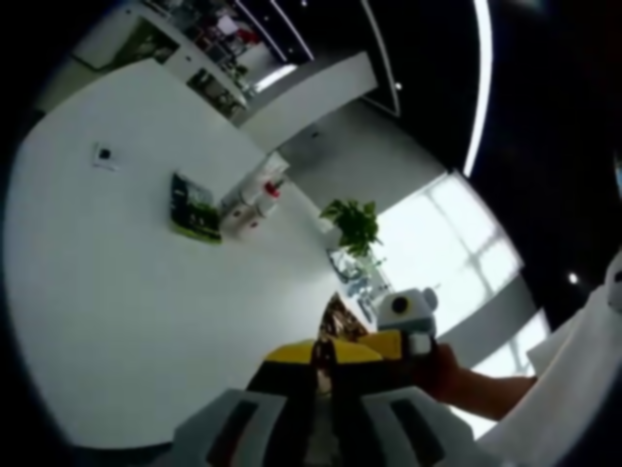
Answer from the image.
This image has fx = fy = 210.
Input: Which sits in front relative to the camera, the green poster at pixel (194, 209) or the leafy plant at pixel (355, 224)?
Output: I'd say the green poster.
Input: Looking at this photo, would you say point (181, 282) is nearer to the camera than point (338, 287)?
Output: yes
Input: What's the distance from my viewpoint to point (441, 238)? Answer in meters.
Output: I'd estimate 2.29 meters.
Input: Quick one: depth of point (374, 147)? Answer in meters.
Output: It's roughly 2.92 meters from the lens.
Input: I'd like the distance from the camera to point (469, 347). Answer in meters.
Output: Estimated at 1.74 meters.
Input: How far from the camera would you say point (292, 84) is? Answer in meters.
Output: Its depth is about 2.09 meters.
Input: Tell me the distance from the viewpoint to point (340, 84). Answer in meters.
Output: Approximately 2.22 meters.
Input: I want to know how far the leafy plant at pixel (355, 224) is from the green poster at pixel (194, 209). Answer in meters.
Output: Estimated: 0.93 meters.
